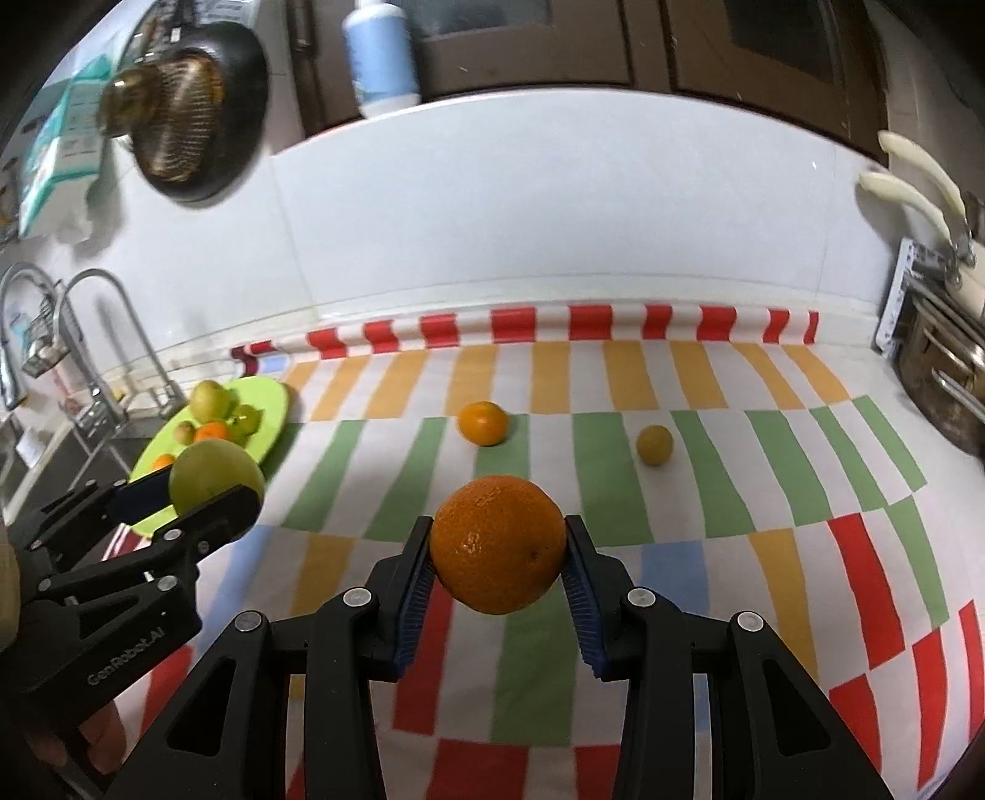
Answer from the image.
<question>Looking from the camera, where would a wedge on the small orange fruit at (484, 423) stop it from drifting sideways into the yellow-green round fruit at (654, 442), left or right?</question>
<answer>right</answer>
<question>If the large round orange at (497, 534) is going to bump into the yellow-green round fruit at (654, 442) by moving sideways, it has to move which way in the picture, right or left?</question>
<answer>right</answer>
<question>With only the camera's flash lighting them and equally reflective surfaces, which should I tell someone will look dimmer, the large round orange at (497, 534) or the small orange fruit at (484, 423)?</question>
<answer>the small orange fruit</answer>
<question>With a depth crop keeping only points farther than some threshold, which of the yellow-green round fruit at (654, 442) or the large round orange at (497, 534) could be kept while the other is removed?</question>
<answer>the yellow-green round fruit</answer>
